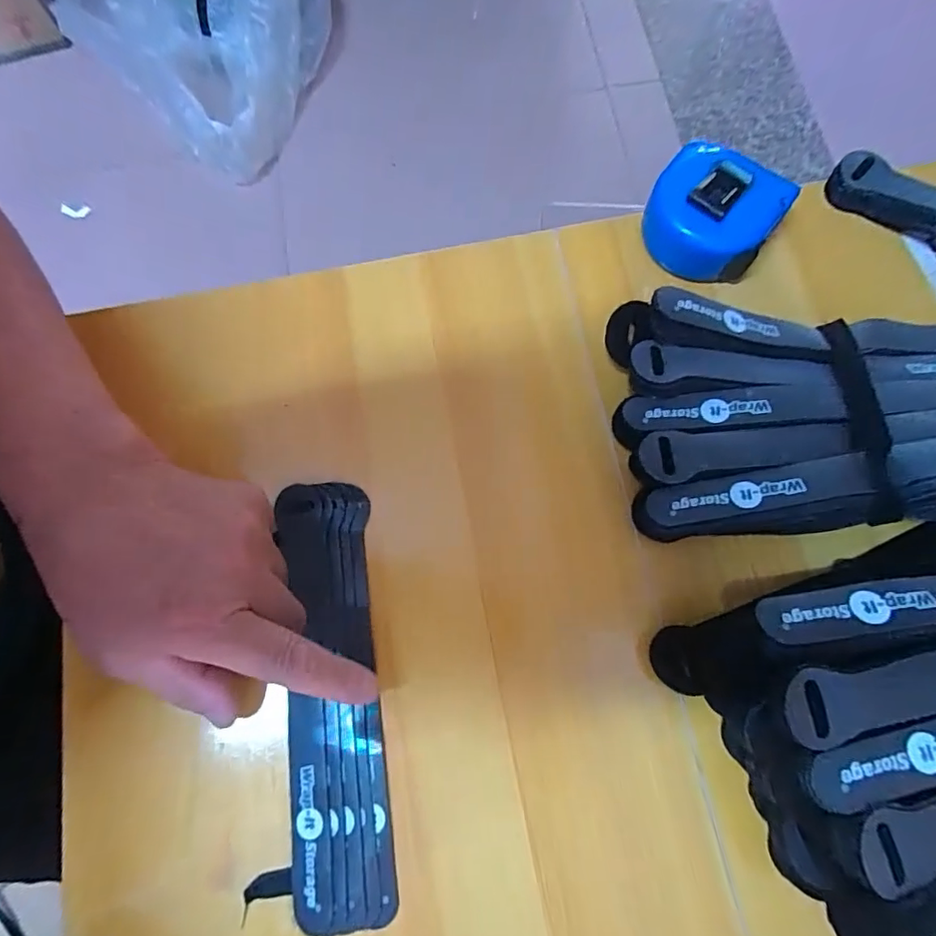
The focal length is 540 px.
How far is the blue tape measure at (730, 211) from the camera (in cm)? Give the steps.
Endpoints: (746, 155), (675, 277)
True size: about 7.9 cm
Size in pixels = sqrt((746 - 675)^2 + (277 - 155)^2) = 141 px
Depth = focal length * true size / size in pixels = 540 * 7.9 / 141 = 30.3 cm
